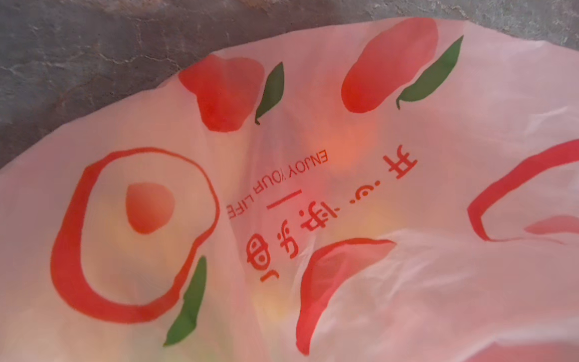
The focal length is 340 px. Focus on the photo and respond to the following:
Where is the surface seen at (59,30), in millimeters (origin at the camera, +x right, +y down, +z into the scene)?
(-124, -75, 193)

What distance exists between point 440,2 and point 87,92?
33.0 centimetres

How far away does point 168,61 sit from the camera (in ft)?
0.727

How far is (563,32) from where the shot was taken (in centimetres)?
49.3

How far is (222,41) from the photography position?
240 millimetres

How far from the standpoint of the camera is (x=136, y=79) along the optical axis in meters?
0.212

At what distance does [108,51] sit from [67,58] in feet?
0.071

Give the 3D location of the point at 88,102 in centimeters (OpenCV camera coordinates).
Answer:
(-11.4, -4.1, 19.9)

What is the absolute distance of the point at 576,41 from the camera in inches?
20.26

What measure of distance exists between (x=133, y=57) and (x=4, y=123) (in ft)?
0.245

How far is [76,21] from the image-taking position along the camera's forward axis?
198 millimetres

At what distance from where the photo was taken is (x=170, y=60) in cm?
22.3

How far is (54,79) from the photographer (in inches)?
7.52

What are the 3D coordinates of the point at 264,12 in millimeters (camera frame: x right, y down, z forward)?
(-18, -111, 256)
